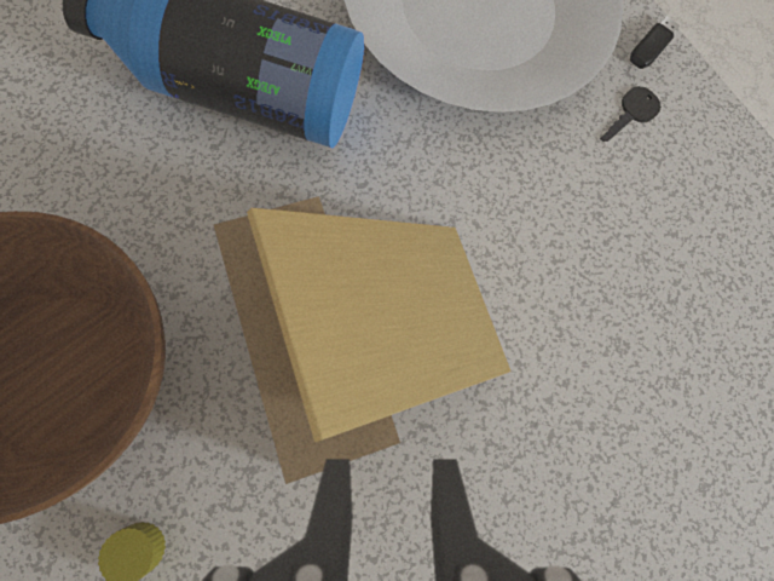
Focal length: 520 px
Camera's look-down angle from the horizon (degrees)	74
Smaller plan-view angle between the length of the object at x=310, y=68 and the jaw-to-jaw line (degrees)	17
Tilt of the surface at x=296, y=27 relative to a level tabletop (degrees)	12
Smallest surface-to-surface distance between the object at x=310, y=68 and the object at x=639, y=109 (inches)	6.6
